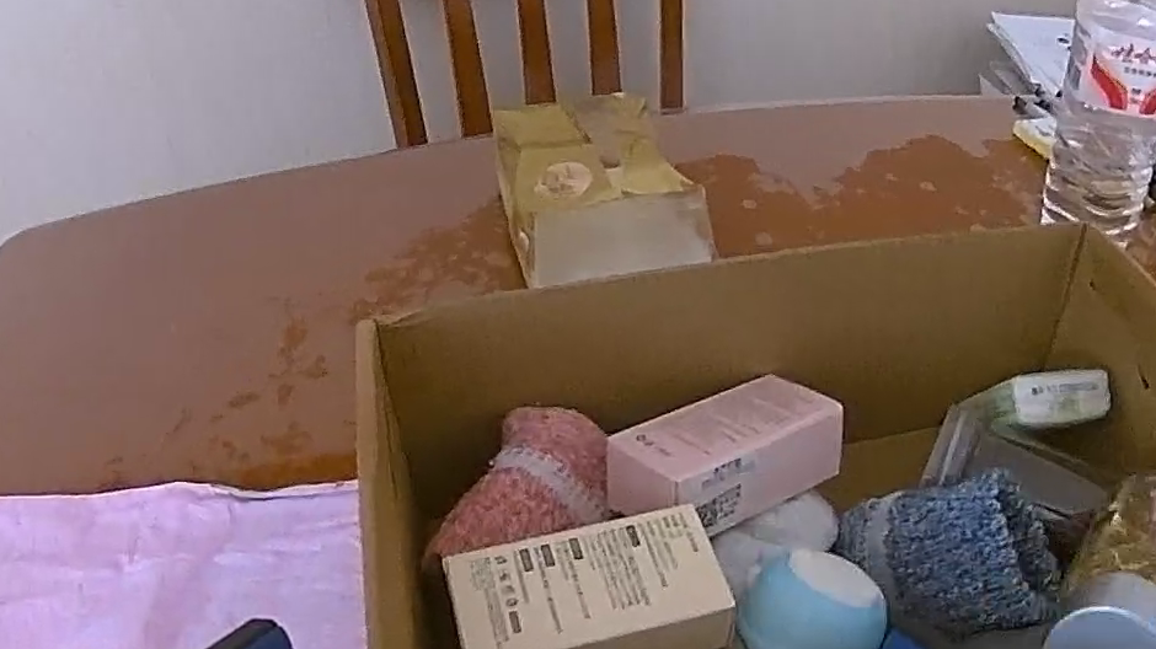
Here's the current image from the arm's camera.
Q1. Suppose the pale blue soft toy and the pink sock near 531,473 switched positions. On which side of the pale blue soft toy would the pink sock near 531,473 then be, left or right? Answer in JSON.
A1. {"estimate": "right"}

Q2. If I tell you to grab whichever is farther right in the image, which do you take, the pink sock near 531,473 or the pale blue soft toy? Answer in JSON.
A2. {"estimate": "the pale blue soft toy"}

